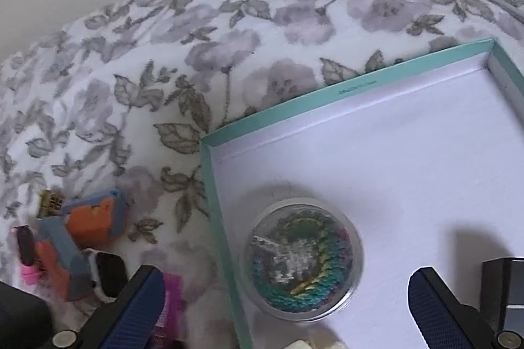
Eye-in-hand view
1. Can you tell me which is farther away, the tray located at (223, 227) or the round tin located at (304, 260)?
The tray, by depth.
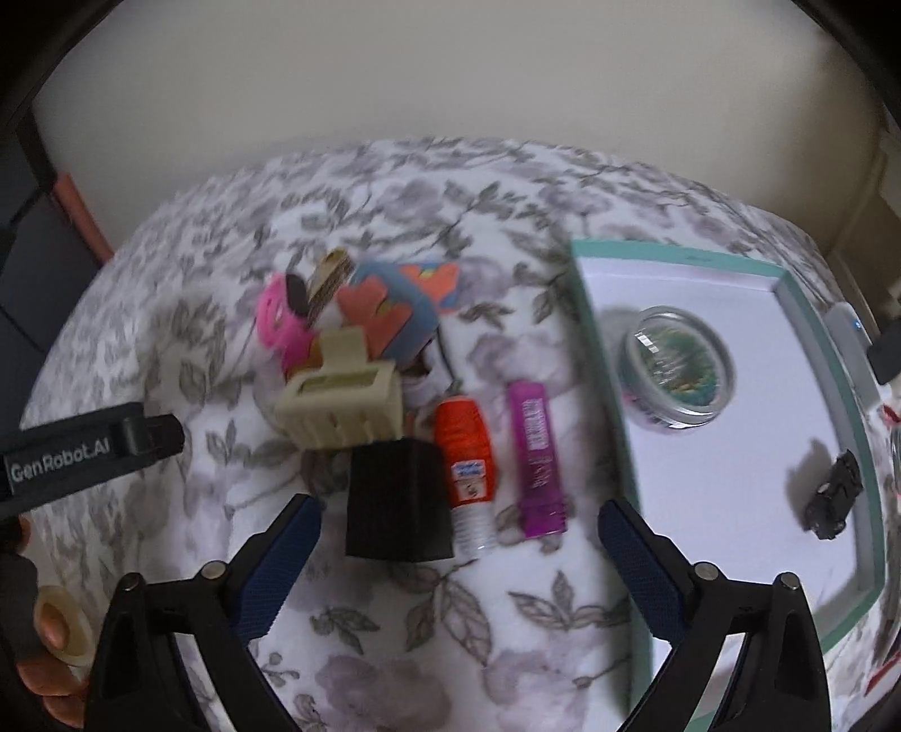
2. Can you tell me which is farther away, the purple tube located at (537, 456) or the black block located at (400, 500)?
The purple tube, by depth.
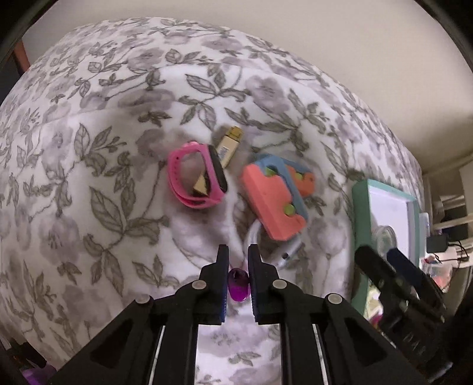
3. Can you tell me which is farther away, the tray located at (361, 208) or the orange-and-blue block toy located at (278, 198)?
The tray, by depth.
